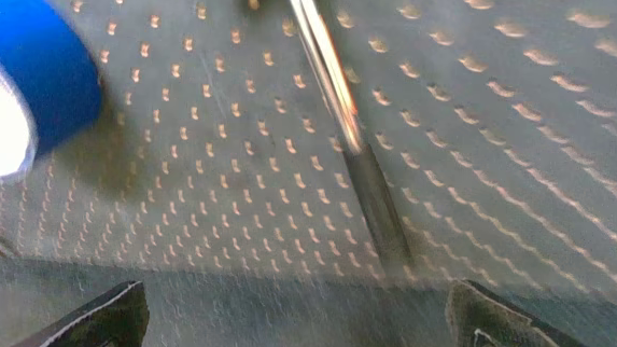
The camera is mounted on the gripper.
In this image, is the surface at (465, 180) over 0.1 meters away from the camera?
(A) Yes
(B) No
A
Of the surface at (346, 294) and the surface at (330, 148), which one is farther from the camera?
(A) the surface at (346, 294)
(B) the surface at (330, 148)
A
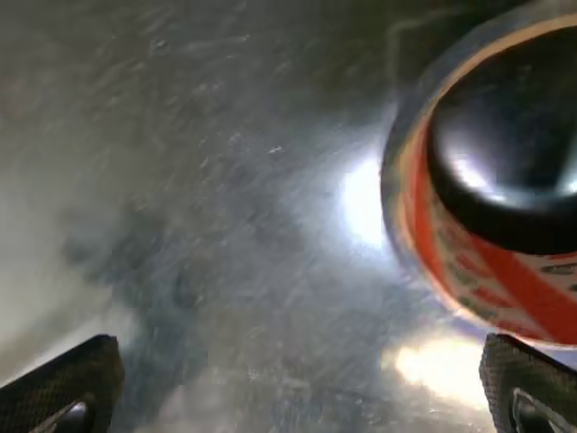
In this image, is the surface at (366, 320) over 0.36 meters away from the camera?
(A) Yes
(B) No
B
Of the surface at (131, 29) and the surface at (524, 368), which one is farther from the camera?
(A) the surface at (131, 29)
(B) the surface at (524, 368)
A
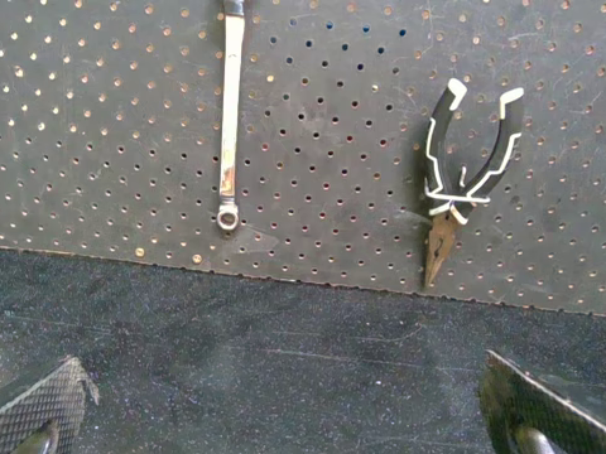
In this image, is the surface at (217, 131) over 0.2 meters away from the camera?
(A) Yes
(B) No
A
